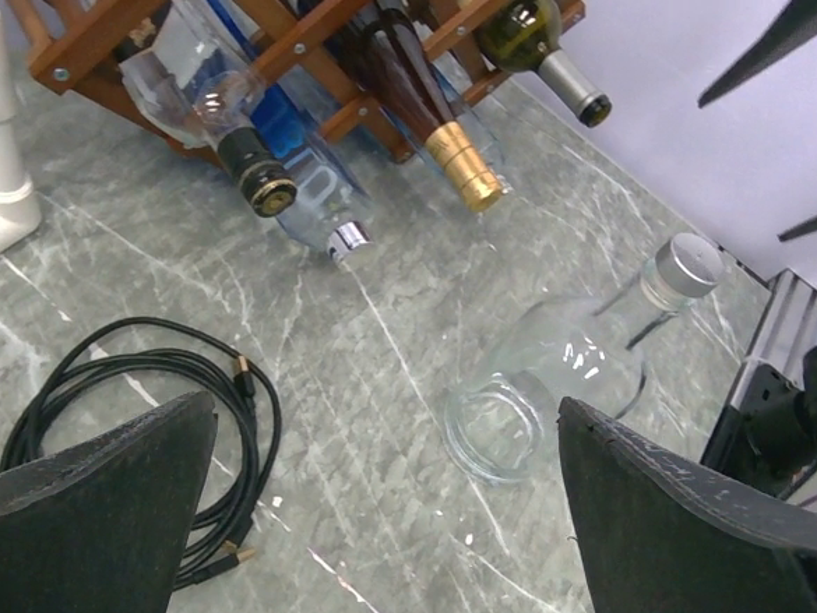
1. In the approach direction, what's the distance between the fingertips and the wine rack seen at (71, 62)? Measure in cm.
24.6
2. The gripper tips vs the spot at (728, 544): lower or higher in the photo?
Higher
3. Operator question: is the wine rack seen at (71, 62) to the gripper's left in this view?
Yes
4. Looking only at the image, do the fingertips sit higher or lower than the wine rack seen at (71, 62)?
Lower
